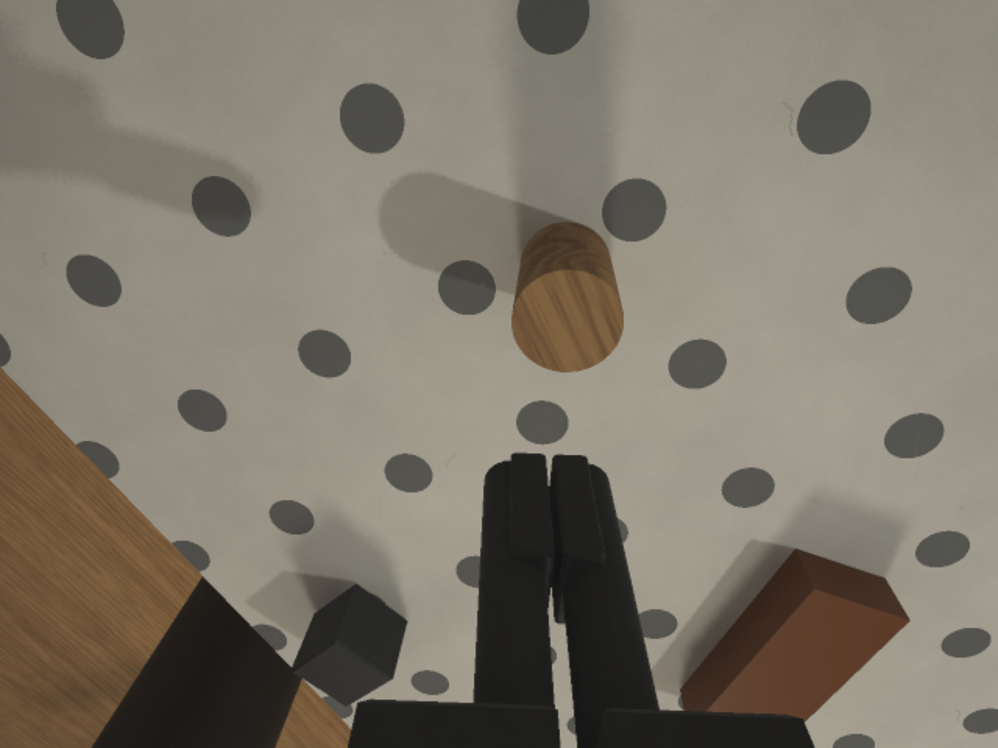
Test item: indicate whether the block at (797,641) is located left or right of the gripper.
right

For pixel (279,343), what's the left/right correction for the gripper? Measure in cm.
left: 7.9 centimetres

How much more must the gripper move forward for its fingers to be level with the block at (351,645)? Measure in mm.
about 66 millimetres

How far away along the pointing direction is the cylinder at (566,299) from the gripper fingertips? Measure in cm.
about 4.9 centimetres

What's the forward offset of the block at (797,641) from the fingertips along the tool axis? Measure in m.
about 0.061 metres

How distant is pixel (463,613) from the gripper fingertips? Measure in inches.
about 6.6 inches

